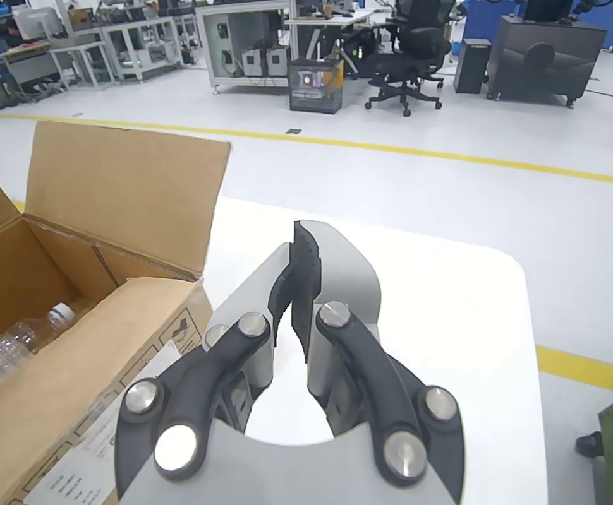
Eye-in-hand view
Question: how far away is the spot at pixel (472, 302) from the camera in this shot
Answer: 0.43 m

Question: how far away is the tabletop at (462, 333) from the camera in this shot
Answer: 0.39 m

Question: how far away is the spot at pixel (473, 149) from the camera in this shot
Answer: 2.13 m

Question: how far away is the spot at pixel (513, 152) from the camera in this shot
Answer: 2.08 m

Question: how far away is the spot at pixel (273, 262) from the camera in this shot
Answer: 0.11 m

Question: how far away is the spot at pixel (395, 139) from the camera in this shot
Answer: 2.28 m

